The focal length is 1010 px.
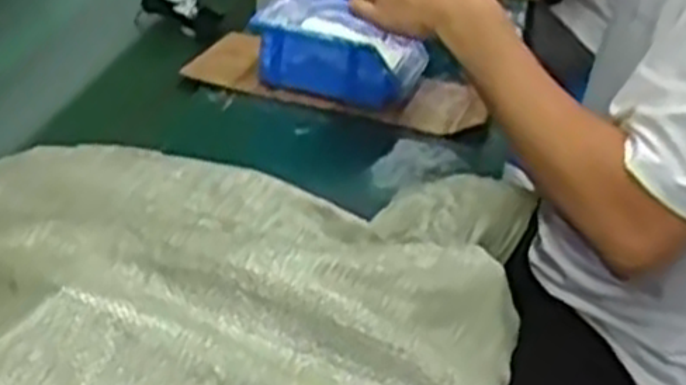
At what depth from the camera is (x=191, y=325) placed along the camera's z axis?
563 mm

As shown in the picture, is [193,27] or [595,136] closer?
[595,136]

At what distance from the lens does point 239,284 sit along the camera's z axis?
1.896 feet

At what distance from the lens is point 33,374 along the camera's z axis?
1.684 feet

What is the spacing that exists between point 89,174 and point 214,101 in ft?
1.12

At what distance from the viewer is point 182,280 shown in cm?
58.1

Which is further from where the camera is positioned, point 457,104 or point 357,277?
point 457,104

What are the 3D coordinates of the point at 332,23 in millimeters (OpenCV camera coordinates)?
(-11, -175, 1047)

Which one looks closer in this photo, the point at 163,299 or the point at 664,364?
the point at 163,299

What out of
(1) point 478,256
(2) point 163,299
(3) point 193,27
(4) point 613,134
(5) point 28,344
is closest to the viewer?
(5) point 28,344

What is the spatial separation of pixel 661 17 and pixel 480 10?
13.3 centimetres

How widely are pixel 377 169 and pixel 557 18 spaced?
1.867 feet

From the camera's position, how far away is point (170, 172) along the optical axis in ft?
2.36

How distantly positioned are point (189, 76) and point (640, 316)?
508 millimetres

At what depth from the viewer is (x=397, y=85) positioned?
3.226 feet

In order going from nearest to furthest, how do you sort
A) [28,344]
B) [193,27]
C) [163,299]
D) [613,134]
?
1. [28,344]
2. [163,299]
3. [613,134]
4. [193,27]

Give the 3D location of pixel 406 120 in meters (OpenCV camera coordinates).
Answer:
(0.065, -0.074, 1.036)

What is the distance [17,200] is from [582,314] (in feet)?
1.98

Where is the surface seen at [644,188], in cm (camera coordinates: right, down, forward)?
(22.0, -0.3, 74.8)

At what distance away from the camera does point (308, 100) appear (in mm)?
1024

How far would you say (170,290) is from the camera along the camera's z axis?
576 mm

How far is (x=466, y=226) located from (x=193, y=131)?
13.57 inches

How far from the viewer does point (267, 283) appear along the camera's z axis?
0.58 m
